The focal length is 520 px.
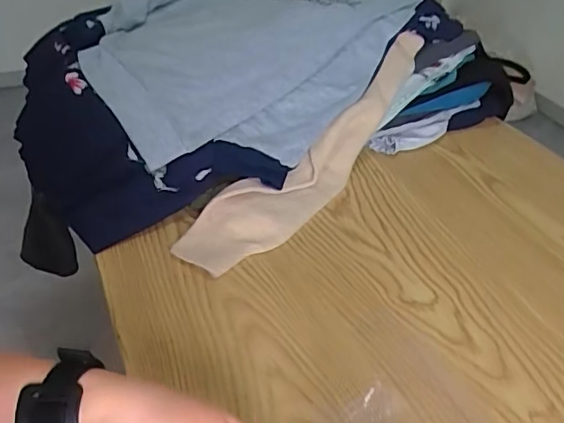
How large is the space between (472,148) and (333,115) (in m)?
0.220

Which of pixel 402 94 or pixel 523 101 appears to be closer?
pixel 402 94

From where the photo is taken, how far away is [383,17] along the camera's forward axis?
0.708 meters

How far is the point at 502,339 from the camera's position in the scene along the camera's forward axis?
458mm

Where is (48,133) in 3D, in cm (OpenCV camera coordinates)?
(-28.6, -9.5, 63.2)

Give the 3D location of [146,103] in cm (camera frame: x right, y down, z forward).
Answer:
(-15.9, -12.6, 61.3)

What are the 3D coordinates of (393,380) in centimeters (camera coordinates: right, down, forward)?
(8.8, 13.5, 41.6)

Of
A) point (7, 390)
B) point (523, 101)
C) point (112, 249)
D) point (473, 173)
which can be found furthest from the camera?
point (523, 101)

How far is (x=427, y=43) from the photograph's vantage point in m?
0.765

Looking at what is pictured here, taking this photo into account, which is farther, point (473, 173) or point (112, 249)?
point (473, 173)

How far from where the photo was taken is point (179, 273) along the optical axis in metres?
0.501

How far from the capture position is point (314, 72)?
0.650m

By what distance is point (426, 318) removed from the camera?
0.472 meters

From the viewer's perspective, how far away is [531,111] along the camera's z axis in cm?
264.9

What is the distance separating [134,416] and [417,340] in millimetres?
258

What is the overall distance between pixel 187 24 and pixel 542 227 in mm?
503

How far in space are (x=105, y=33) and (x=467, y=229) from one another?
51.9 centimetres

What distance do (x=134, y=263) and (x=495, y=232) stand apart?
1.259 feet

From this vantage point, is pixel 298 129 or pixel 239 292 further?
pixel 298 129

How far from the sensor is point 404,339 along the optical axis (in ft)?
1.474

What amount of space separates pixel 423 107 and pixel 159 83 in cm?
35.2

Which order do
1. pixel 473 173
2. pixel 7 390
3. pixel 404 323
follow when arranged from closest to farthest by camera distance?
pixel 7 390 → pixel 404 323 → pixel 473 173

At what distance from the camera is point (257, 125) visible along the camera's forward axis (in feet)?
1.977
